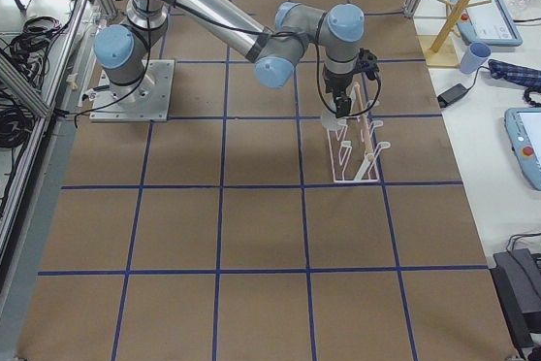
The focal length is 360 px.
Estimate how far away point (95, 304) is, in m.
0.908
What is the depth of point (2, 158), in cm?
184.3
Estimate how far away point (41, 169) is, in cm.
195.4
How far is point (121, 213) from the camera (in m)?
1.027
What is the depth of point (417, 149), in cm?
111.5
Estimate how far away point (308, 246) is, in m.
0.974
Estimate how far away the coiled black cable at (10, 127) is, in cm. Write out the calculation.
Edge pixels: (2, 146), (17, 108)
True size ≈ 21.3 cm
Apparent size = √((17 − 2)² + (146 − 108)²) = 41 px
Depth = focal length × true size ÷ apparent size = 360 × 21.3 ÷ 41 = 187.0 cm
